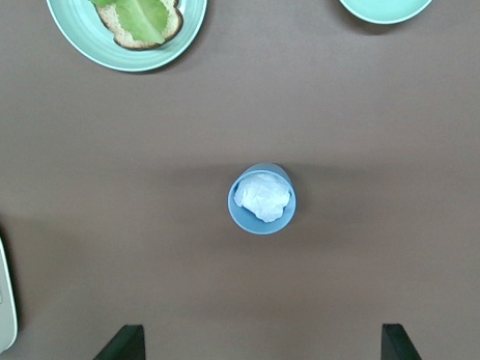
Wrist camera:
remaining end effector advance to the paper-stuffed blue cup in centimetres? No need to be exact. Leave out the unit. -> 34
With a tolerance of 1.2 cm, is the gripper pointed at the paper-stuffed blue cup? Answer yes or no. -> no
